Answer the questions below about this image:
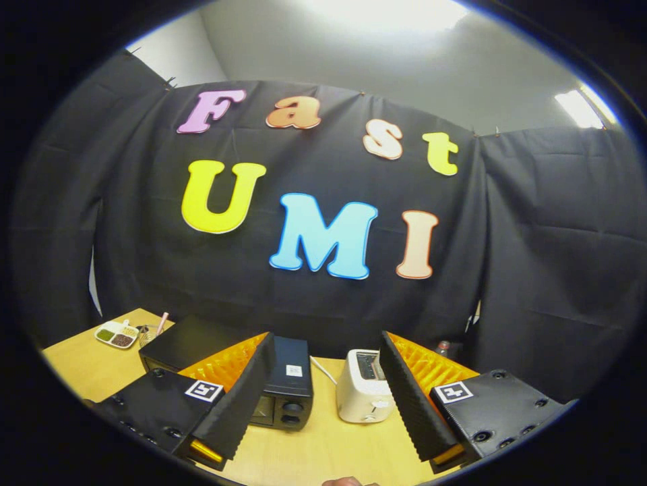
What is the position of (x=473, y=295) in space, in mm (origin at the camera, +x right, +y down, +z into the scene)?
(655, 262, 759)

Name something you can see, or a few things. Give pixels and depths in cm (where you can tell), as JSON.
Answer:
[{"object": "toaster oven", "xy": [284, 379], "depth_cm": 31.0}, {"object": "tabletop", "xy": [328, 452]}, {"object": "white pop-up toaster", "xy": [362, 388], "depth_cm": 33.9}, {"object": "small divided dish", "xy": [116, 334]}]

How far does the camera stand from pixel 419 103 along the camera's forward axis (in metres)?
0.915

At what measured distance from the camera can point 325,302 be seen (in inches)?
30.14

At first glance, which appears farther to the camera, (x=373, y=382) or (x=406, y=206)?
(x=406, y=206)

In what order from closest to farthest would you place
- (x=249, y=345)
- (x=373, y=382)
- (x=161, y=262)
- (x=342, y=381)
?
(x=249, y=345) → (x=373, y=382) → (x=342, y=381) → (x=161, y=262)

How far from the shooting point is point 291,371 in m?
0.334

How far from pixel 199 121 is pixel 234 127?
223 mm

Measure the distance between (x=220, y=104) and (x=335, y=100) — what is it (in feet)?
1.866

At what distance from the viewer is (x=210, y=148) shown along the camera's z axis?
0.736m

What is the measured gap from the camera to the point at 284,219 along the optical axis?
0.764 metres

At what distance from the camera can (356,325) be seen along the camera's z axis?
77.9 centimetres

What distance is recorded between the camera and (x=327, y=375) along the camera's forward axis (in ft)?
1.846

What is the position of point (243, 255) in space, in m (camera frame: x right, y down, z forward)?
(-0.284, 0.050, 0.735)

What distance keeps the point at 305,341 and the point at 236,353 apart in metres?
0.403

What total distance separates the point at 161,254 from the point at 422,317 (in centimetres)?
113.0

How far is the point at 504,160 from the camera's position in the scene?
69.8cm
